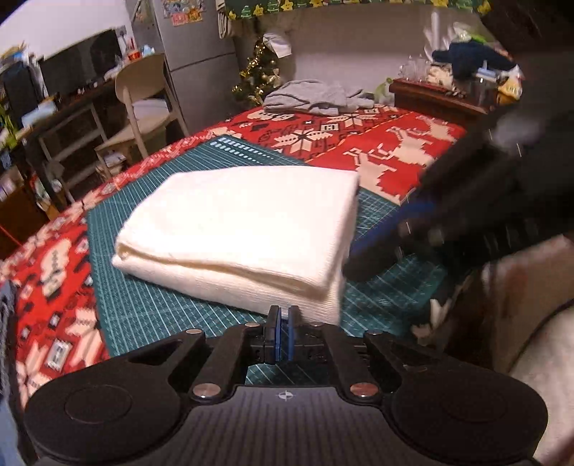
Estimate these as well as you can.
range to pixel x=307, y=60 (centimeters): 127
pixel x=398, y=310 camera depth (centimeters): 18
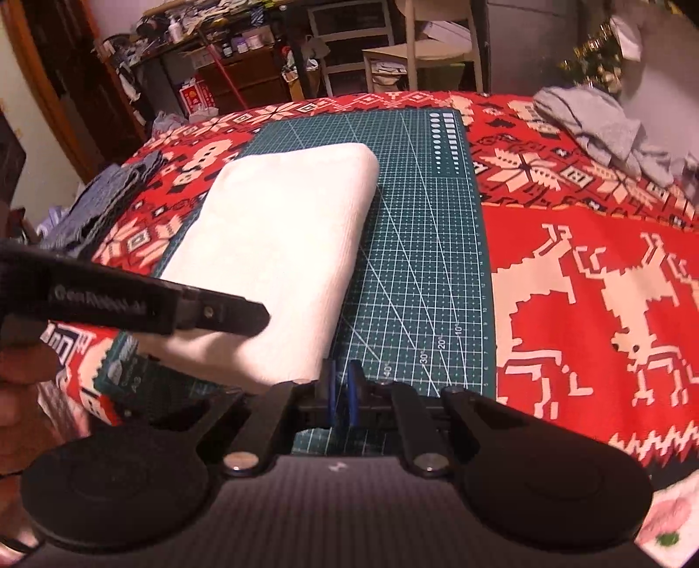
range to pixel x=360, y=162 (centimeters): 25
pixel x=517, y=128 camera depth (centimeters): 33
